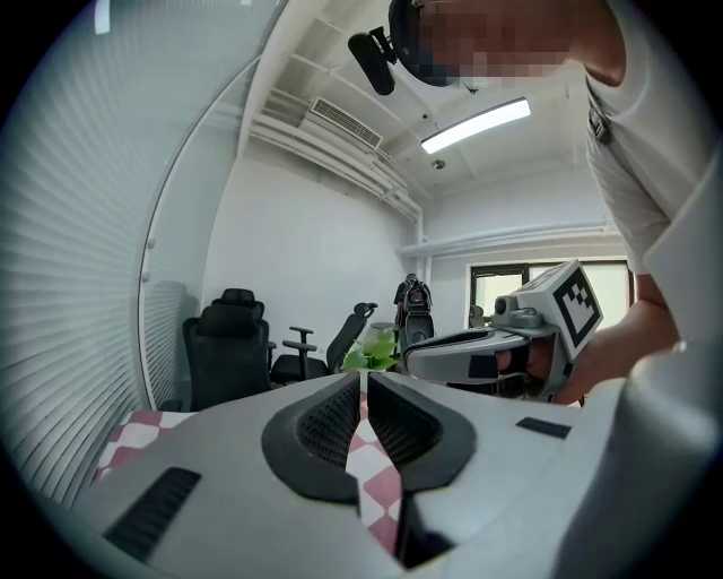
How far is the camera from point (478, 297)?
2551 mm

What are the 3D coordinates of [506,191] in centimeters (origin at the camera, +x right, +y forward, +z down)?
(220.2, 189.8, -143.9)

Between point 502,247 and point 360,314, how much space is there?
7.684ft

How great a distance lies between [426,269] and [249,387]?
9.411ft

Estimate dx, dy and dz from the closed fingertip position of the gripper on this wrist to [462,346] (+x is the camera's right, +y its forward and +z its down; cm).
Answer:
(7.7, 1.5, -0.4)

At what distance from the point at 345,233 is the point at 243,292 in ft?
4.897

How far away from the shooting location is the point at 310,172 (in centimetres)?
200.7

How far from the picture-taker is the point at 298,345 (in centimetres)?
106.9

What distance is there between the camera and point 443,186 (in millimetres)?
2692

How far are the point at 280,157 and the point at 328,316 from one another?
213.7 centimetres

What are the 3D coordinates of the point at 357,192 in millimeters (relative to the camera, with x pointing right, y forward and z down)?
(-40, 2499, -1496)

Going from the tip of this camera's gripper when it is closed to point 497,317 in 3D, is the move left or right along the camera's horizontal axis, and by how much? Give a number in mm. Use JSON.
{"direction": "right", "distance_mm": 143}

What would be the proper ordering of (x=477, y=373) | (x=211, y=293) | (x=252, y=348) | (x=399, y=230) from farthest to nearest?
(x=399, y=230)
(x=211, y=293)
(x=252, y=348)
(x=477, y=373)

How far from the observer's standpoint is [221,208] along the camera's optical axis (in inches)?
49.49

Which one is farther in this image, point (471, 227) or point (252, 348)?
point (471, 227)

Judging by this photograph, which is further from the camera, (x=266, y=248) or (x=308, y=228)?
(x=308, y=228)

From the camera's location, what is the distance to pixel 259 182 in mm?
1603

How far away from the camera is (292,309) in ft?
6.093

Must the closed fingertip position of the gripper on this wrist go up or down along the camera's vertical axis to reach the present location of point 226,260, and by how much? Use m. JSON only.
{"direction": "up", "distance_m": 0.315}

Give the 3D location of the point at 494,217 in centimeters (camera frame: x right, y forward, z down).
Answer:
(199.9, 206.0, -103.9)

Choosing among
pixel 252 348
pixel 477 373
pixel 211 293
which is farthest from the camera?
pixel 211 293

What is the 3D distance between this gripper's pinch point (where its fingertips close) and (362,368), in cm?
40.5

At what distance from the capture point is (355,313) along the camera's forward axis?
1.661 m

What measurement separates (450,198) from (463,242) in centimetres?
106.8

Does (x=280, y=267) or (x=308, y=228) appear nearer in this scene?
(x=280, y=267)

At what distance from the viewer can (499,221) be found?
199.5cm

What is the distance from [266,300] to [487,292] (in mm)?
3196
